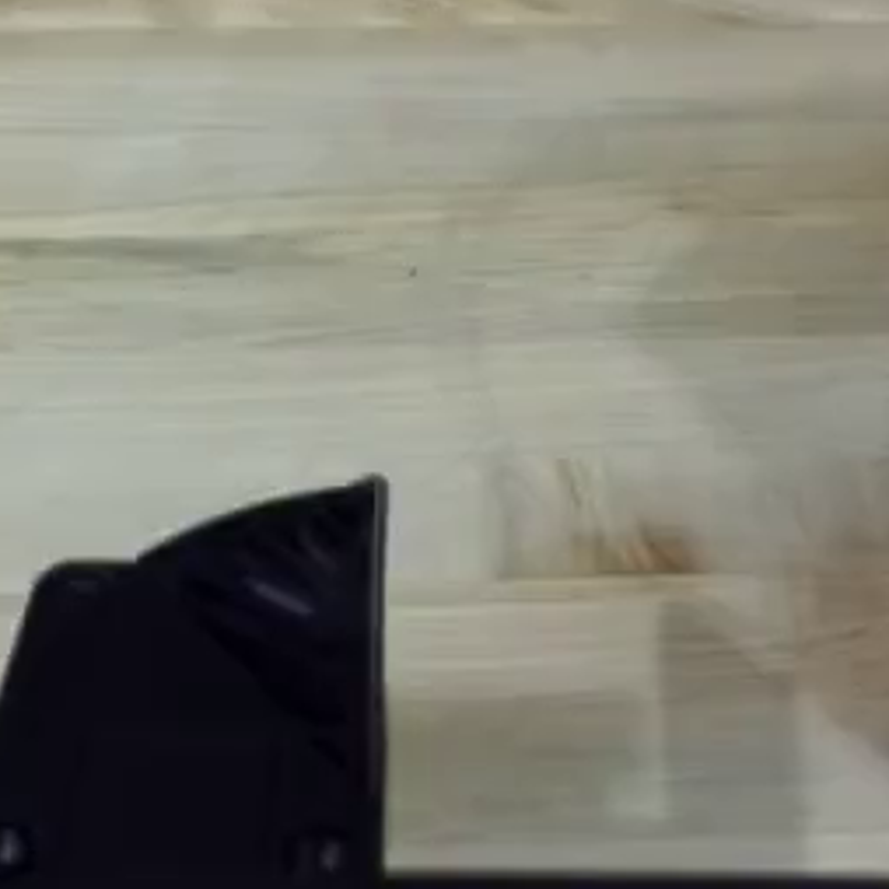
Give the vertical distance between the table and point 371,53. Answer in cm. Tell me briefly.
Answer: Point 371,53 is 0.0 cm above the table.
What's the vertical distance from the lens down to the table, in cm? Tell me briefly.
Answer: The lens's height over the table is 46.0 cm.
